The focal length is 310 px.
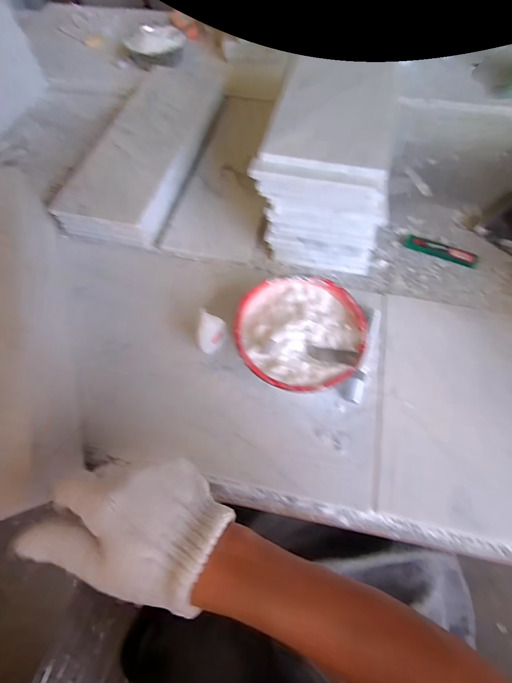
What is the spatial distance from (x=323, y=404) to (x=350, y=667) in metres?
0.241

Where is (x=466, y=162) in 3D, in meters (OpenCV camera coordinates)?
(0.428, -0.364, 0.625)

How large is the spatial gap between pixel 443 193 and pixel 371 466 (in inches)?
21.66

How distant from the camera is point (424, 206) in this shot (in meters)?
0.587

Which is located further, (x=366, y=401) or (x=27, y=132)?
(x=27, y=132)

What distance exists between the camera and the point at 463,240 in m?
0.541

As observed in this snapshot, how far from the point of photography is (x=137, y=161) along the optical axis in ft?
1.770

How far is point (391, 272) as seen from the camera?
1.674ft

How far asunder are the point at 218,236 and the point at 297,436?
361 mm

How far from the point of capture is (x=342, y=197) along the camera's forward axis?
39.0 centimetres

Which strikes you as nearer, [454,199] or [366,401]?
[366,401]

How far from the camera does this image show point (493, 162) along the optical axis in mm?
624

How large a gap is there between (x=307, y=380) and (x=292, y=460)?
10.0 cm

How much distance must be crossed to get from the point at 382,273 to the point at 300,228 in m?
0.163

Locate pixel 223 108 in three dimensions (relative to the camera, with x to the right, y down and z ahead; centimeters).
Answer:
(-7.2, -52.2, 68.8)

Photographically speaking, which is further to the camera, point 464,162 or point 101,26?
point 101,26

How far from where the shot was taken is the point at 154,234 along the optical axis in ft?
1.725

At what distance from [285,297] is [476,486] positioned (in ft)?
1.073

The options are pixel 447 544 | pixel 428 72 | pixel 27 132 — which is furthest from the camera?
pixel 428 72

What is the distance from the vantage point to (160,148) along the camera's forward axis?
0.557 meters

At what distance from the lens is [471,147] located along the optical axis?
64.3 cm

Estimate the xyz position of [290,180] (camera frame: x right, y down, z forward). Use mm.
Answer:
(44, -203, 389)

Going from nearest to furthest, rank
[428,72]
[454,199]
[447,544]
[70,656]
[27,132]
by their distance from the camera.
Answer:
[447,544] → [70,656] → [454,199] → [27,132] → [428,72]
